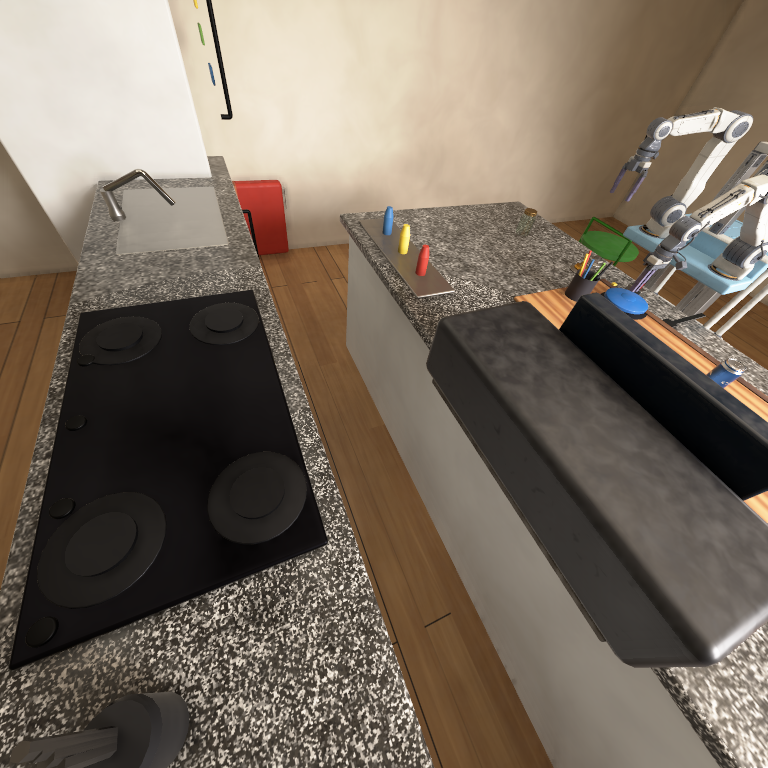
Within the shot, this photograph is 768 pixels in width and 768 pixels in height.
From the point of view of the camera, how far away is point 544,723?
115.2 centimetres

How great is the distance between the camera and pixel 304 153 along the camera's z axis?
2759 mm

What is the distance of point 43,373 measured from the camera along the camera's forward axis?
6.760 feet

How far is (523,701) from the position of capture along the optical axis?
1.251 metres

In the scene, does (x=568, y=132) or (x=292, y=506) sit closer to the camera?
(x=292, y=506)

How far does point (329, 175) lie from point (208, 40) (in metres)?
1.098

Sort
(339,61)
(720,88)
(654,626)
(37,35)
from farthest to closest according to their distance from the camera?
(720,88)
(339,61)
(37,35)
(654,626)

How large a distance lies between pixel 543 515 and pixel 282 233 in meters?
3.158

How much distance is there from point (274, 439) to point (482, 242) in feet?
4.704

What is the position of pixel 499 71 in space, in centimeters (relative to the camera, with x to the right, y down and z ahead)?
(98.9, -267.7, 288.0)

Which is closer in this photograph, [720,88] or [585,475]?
[585,475]

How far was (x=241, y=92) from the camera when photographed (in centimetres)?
234.4

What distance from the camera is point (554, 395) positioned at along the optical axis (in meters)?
0.772

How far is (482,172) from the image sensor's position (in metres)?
3.509

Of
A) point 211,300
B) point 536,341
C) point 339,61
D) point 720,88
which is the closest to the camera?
point 536,341

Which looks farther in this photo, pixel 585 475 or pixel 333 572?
pixel 333 572

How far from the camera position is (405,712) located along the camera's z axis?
586 millimetres

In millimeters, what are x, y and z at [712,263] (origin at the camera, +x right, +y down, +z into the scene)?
(1456, -534, 1490)

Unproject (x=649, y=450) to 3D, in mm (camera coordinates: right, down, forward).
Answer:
(552, 138, 699)

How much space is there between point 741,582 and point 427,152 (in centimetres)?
359.6

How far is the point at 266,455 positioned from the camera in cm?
84.3

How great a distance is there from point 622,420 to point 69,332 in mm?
1580

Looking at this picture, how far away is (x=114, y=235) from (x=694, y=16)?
5287mm
